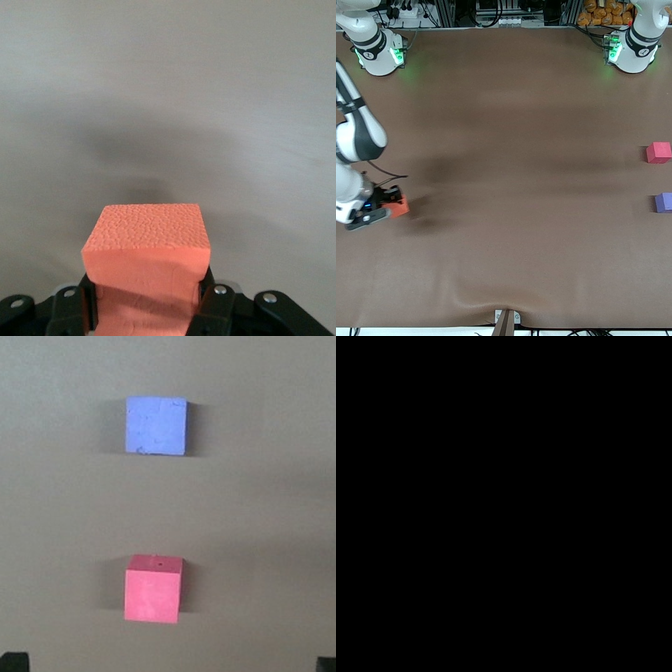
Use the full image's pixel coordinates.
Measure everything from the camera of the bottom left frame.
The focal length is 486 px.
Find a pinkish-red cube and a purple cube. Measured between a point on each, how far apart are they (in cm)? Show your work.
Pinkish-red cube: pixel (152, 590), depth ≈ 53.6 cm
Purple cube: pixel (156, 426), depth ≈ 50.7 cm
Gap across the image ≈ 17.7 cm
Depth gap = 53.6 - 50.7 = 2.9 cm
Total distance = √(gap across the image² + depth gap²) = √(17.7² + 2.9²) = 17.9 cm
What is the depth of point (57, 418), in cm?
56.1
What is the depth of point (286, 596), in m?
0.599
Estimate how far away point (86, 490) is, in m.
0.575
